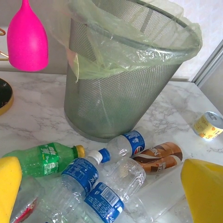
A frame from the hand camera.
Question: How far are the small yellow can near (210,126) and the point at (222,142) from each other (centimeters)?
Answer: 10

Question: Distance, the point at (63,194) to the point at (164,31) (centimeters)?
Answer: 42

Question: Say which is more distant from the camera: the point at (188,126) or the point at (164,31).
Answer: point at (188,126)

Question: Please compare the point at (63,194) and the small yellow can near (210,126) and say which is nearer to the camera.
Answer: point at (63,194)

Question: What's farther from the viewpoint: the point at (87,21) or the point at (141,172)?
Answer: point at (141,172)

